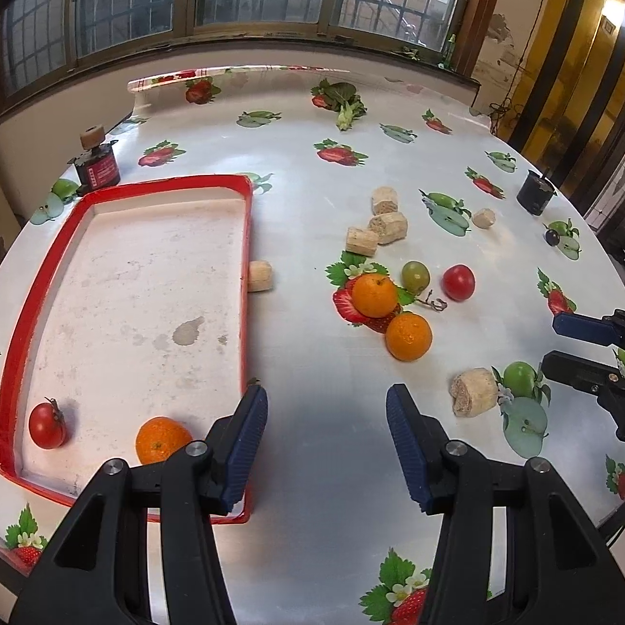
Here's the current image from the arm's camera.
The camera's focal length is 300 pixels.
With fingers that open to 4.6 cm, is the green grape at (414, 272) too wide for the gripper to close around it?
no
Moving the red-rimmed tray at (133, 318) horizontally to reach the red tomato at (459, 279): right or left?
right
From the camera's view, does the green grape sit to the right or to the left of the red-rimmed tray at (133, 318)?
right
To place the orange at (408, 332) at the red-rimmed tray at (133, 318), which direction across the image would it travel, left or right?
left
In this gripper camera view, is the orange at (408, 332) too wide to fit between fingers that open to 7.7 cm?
no
